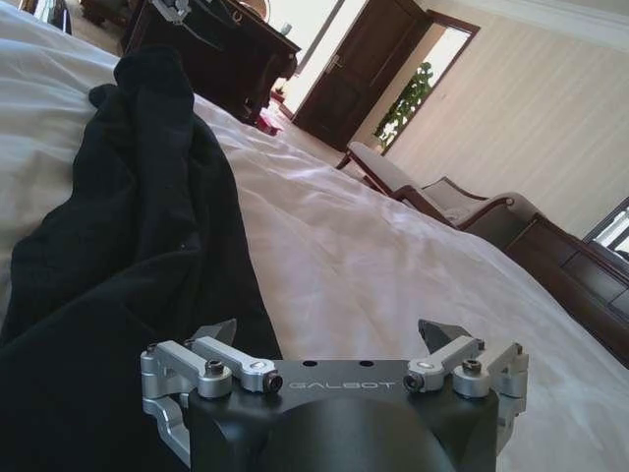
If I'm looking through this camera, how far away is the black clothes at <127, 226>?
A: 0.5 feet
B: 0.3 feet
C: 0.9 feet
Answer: C
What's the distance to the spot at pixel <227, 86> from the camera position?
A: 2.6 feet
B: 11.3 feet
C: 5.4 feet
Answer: B
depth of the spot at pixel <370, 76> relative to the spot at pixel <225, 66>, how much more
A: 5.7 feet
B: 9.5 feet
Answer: A
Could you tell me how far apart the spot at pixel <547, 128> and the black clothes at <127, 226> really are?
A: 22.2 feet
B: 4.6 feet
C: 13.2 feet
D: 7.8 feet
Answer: C
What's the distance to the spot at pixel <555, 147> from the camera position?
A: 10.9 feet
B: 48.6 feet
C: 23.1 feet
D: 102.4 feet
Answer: A
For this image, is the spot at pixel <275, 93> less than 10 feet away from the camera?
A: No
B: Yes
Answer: A
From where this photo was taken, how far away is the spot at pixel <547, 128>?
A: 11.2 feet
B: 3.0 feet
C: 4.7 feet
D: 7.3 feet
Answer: A
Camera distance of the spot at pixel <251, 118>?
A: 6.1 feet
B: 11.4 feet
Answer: B
